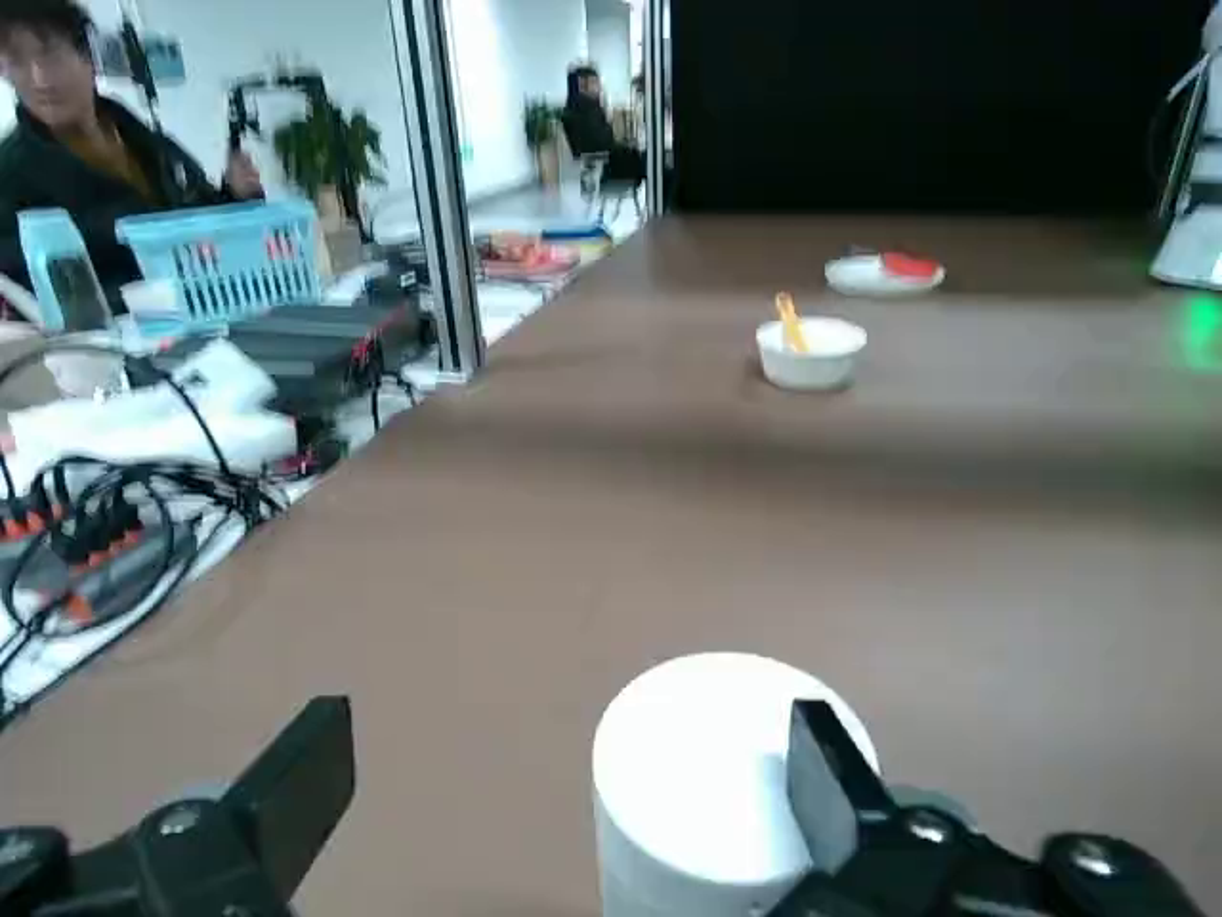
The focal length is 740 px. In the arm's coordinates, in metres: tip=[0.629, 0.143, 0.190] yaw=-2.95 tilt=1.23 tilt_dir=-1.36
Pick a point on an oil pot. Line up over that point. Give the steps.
Oil pot: pixel (716, 784)
Where the gripper would land: (579, 740)
Gap right in the image: about 0.028 m
Gap up in the image: about -0.013 m
Image right, in the arm's axes = (cos(yaw), sin(yaw)) = (cos(-2.95), sin(-2.95)) = (-0.982, -0.190)
Image up, in the arm's axes = (-sin(yaw), cos(yaw)) = (0.190, -0.982)
Move = gap right * image right + gap up * image up = 0.028 * (-0.982, -0.190) + (-0.013) * (0.190, -0.982) = (-0.030, 0.007) m
Goal = tip + move = (0.629, 0.143) + (-0.030, 0.007) = (0.599, 0.150) m
Distance to move = sqrt((-0.030)^2 + 0.007^2) = 0.031 m
Lined up before moving (within 0.02 m)? 0.031 >= 0.02, so no
